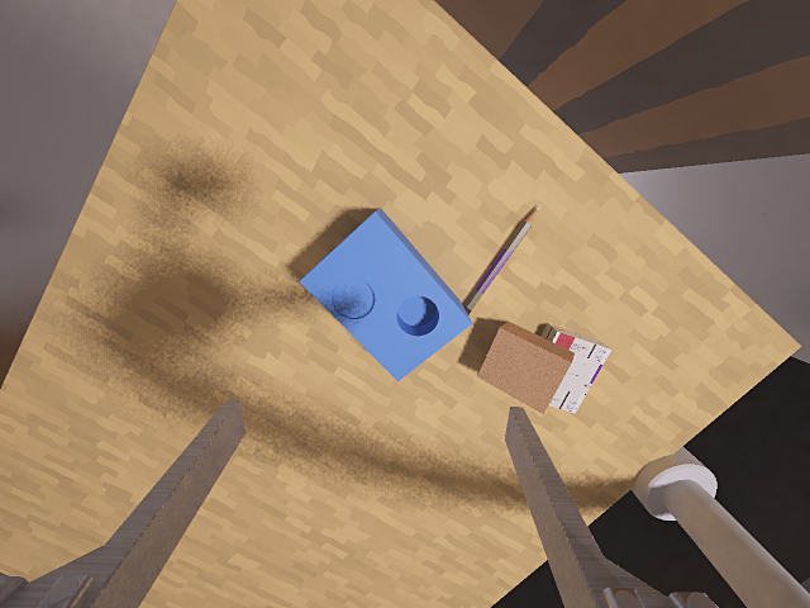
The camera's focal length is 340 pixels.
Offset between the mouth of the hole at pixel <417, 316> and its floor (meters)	0.024
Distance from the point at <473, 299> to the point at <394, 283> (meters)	0.109
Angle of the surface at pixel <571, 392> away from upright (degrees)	90
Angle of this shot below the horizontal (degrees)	72
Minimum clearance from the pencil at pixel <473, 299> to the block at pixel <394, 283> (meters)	0.006
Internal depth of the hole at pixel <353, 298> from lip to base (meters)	0.004
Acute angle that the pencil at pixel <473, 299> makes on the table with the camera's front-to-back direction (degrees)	33
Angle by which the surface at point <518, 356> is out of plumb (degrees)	58
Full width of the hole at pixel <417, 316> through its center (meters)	0.037
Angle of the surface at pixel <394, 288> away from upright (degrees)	90
